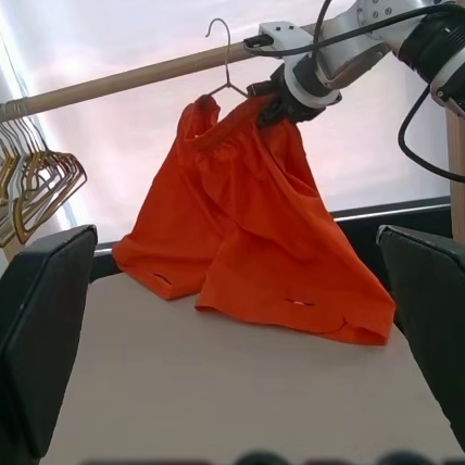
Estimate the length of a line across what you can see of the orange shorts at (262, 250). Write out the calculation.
Real size ≈ 25.1 cm
Opposite edges: (243, 321), (296, 126)
Apparent size = sqrt((296 - 243)^2 + (321 - 126)^2) = 202 px
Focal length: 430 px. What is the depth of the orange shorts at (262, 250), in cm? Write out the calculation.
Distance from the camera = focal length * real size / apparent size = 430 * 25.1 / 202 = 53.4 cm
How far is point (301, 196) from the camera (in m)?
0.525
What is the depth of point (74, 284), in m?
0.088
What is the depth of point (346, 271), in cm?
48.8
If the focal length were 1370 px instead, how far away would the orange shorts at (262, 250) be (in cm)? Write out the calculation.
Distance from the camera = focal length * real size / apparent size = 1370 * 25.1 / 202 = 170.2 cm
